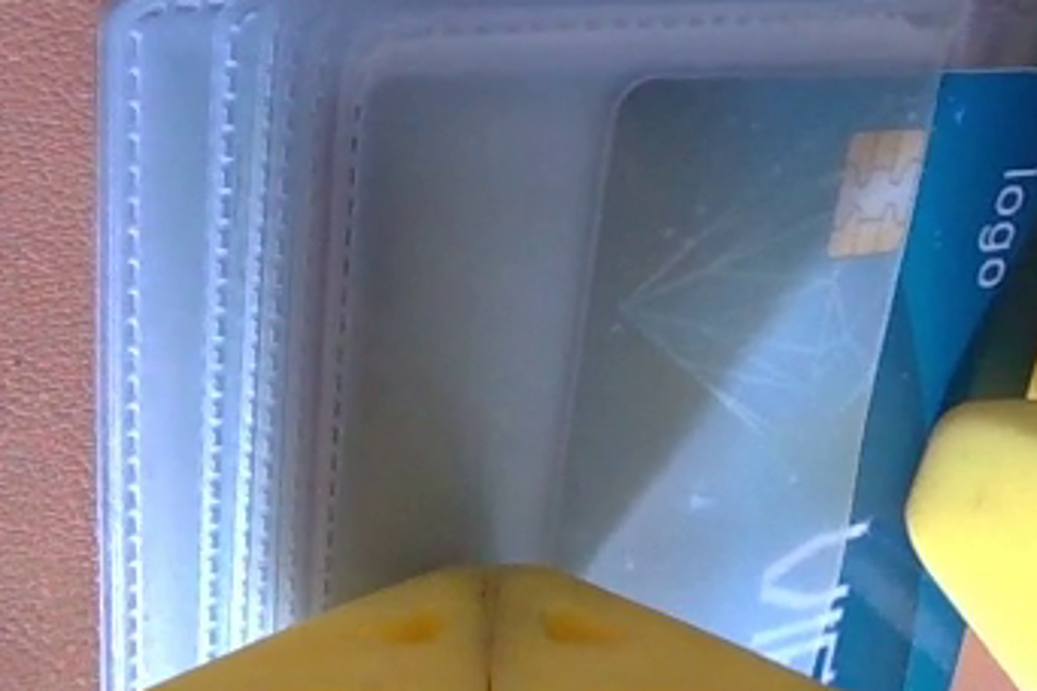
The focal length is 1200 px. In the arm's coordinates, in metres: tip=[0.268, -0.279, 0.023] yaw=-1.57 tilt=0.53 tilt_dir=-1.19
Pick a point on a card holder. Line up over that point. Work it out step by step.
Card holder: pixel (7, 368)
Where the gripper would land: (489, 556)
Gap right in the picture ≈ -0.033 m
Gap up in the picture ≈ 0.022 m
Picture right, in the arm's axes = (cos(yaw), sin(yaw)) = (cos(-1.57), sin(-1.57)) = (0.001, -1.000)
Picture up, in the arm's axes = (-sin(yaw), cos(yaw)) = (1.000, 0.001)
Move = gap right × picture right + gap up × picture up = -0.033 × (0.001, -1.000) + 0.022 × (1.000, 0.001) = (0.022, 0.033) m
Goal = tip + move = (0.268, -0.279) + (0.022, 0.033) = (0.290, -0.246) m
Distance to move = √(0.022² + 0.033²) = 0.040 m
Lined up to begin with (within 0.02 m)? 0.040 ≥ 0.02, so no
